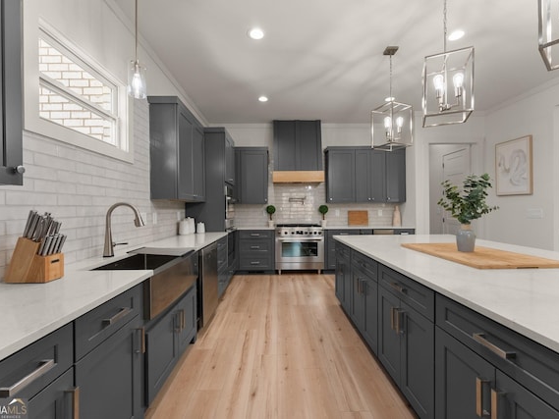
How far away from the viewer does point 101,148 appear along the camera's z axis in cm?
218

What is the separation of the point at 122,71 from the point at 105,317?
2.28 m

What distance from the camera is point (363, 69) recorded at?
3.48 m

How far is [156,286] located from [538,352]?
167 centimetres

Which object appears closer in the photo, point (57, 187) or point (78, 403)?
point (78, 403)

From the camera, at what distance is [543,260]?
63.9 inches

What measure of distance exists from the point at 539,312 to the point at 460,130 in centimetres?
523

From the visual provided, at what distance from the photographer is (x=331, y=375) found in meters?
2.06

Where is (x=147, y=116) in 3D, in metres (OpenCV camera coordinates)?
(-1.40, -0.99, 2.98)

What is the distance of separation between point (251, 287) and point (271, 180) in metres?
2.26

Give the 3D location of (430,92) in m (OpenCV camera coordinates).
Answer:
(2.36, -1.82, 4.35)

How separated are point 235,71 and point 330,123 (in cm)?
268

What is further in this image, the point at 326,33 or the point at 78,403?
the point at 326,33

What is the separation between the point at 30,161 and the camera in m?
1.56

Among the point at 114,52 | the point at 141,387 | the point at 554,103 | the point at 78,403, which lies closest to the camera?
the point at 78,403

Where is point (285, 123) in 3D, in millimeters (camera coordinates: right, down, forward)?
(114, -1651, 5343)

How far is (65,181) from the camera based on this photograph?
1.80 metres

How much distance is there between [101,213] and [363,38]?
9.62 ft

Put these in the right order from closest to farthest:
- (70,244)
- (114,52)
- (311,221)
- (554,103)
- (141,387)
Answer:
(141,387) → (70,244) → (114,52) → (554,103) → (311,221)

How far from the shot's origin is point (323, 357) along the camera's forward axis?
2.29m

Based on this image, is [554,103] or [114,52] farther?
[554,103]

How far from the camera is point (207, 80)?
3.76m

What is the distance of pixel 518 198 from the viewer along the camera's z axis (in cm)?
445
